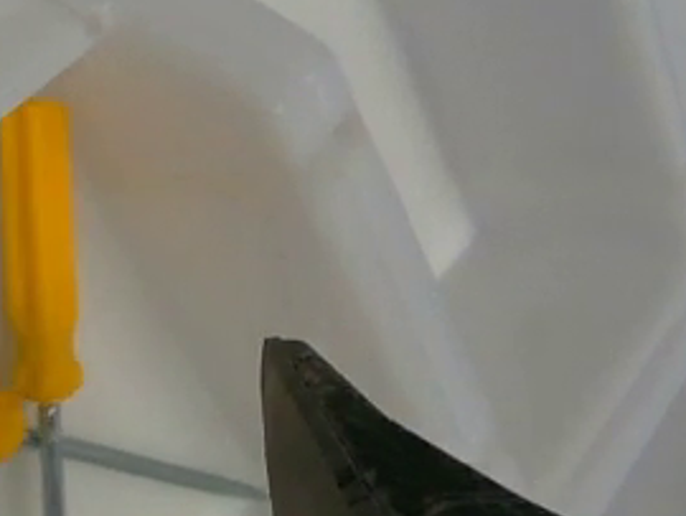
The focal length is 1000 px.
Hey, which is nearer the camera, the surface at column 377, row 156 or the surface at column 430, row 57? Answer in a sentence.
The surface at column 377, row 156 is closest.

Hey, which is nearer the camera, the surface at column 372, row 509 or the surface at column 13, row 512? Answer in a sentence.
The surface at column 372, row 509 is closest.

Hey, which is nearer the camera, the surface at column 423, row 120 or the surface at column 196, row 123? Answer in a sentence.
The surface at column 196, row 123 is closest.

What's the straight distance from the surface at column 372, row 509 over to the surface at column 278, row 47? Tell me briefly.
About 0.119 metres.

